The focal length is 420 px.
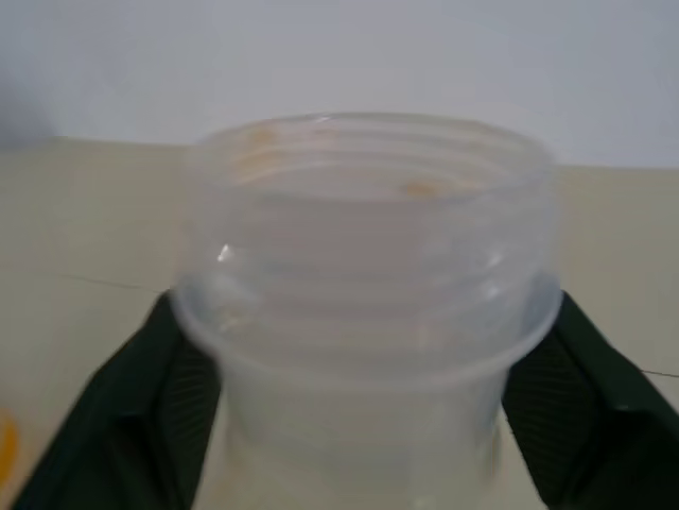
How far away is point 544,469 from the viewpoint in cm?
7.1

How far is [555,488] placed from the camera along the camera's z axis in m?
0.068

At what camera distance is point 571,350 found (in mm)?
66

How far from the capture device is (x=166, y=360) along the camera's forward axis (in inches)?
2.44

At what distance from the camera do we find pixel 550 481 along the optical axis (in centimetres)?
6.9

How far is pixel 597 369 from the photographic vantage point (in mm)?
63
